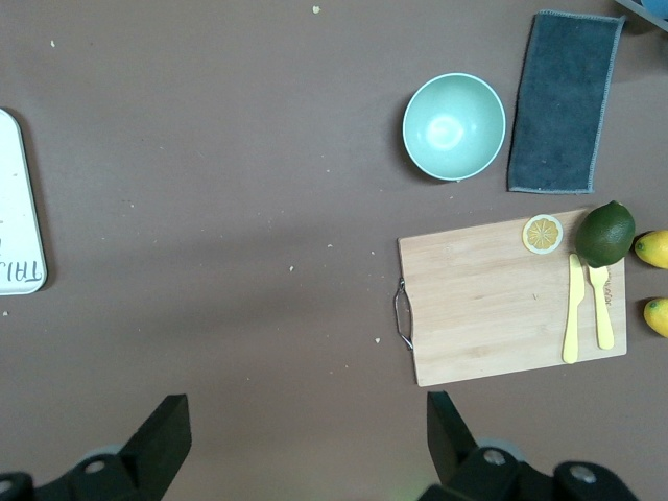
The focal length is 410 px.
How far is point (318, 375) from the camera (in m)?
0.629
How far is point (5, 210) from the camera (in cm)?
57.7
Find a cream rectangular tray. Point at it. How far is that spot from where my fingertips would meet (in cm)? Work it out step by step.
Where the fingertips would meet: at (309, 399), depth ≈ 16.4 cm
Cream rectangular tray: at (16, 209), depth ≈ 57.7 cm
Forward = object depth - fingertip depth = 57.7 - 16.4 = 41.3 cm
Right of the fingertips ≈ -45.1 cm
Down from the fingertips ≈ -12.2 cm
Total distance = √(forward² + right² + down²) = √(41.3² + (-45.1)² + (-12.2)²) = 62.4 cm
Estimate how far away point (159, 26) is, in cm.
53.6
